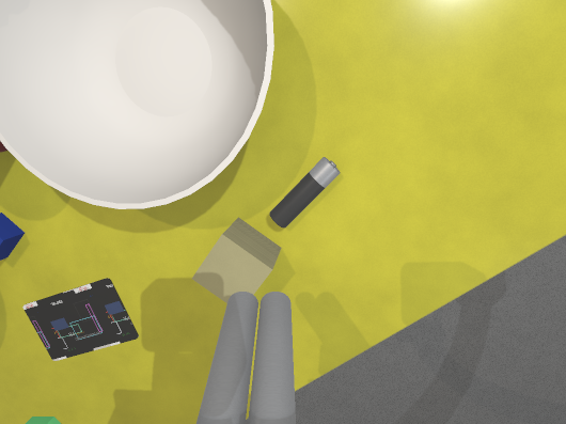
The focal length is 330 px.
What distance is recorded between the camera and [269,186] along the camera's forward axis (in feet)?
0.715

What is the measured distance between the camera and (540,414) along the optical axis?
1224 millimetres

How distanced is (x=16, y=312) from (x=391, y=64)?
0.337 m

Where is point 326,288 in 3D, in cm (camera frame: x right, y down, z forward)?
(3.0, 5.3, 23.1)

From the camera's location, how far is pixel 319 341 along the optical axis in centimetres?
24.2

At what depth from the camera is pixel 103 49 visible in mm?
205

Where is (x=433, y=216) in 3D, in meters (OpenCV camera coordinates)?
(0.094, 0.003, 0.208)

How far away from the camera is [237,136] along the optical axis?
17.2cm

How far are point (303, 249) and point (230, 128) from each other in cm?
9.3

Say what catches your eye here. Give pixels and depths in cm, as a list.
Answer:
- cube [237, 262]: 19.5 cm
- bowl [116, 63]: 20.7 cm
- battery [304, 192]: 20.1 cm
- card [81, 319]: 26.6 cm

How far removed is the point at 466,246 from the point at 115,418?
31.2 centimetres

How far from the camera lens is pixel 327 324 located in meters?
0.238

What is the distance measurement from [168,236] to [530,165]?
235 millimetres

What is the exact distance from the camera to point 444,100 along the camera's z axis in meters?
0.191

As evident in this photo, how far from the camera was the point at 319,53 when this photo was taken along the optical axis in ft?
0.634
